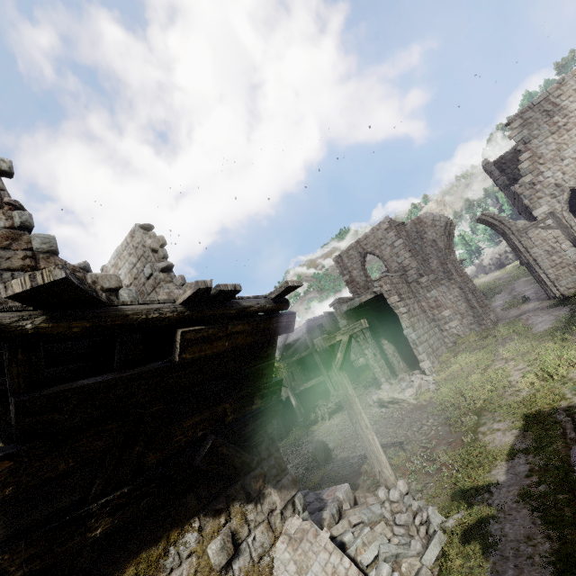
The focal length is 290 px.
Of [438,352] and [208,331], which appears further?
[438,352]

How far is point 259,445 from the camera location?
6.16 m

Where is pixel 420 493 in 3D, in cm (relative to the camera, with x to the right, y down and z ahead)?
(353, 547, 766)

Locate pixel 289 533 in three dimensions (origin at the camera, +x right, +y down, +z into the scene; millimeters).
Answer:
(26, 4664, 5477)

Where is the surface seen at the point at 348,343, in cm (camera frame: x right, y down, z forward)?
(144, 132, 685)

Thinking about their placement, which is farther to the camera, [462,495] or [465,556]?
[462,495]

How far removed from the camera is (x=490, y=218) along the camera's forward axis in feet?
62.1

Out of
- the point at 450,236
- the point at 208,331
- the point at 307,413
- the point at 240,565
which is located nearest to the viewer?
the point at 208,331

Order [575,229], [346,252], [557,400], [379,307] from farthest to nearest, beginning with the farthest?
1. [346,252]
2. [379,307]
3. [575,229]
4. [557,400]

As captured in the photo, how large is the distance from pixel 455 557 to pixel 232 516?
4164mm

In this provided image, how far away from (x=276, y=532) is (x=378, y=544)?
7.27 feet

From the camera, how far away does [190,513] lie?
459 cm

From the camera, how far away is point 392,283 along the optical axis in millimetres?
19641

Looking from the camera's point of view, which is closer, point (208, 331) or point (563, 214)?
point (208, 331)

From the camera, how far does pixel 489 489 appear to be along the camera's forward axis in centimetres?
644

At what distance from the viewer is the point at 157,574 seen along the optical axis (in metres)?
3.95

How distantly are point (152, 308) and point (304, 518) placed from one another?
18.0ft

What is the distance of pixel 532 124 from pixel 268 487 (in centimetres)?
2384

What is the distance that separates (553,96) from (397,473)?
883 inches

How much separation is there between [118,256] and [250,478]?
27.5 feet

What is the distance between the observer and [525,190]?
17.9m

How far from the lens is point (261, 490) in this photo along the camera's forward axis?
567 centimetres

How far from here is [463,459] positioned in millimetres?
7984
